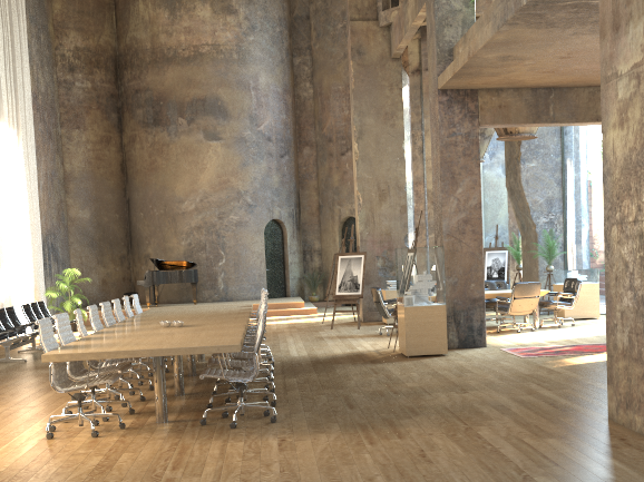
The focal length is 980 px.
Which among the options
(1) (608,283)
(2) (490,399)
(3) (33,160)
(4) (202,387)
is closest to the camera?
(1) (608,283)

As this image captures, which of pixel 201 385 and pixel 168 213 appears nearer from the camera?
pixel 201 385

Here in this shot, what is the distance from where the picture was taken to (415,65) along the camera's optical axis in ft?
74.4

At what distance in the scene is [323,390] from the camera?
35.2 ft

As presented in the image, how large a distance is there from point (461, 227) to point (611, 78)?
6899 millimetres

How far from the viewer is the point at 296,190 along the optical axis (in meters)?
29.6

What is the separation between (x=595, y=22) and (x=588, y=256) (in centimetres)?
2232

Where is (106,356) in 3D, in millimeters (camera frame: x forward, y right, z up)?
(8178, -1767, -962)

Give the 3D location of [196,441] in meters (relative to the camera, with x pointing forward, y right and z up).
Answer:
(8.00, -1.02, -1.64)

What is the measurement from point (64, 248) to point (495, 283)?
13.1 m

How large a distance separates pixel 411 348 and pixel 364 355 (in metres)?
0.92

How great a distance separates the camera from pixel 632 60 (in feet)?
24.1

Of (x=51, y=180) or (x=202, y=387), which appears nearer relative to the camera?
(x=202, y=387)

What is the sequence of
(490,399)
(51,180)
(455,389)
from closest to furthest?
1. (490,399)
2. (455,389)
3. (51,180)

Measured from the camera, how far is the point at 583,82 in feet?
47.2

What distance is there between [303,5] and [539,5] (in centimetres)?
2089

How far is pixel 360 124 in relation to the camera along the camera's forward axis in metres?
21.6

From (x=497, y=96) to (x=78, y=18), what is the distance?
16.9m

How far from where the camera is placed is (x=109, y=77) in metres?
29.1

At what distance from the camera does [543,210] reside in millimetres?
21229

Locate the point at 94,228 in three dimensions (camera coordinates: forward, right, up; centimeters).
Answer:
(2823, -634, 29)

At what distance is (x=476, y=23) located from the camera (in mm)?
13022

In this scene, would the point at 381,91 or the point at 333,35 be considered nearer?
the point at 381,91
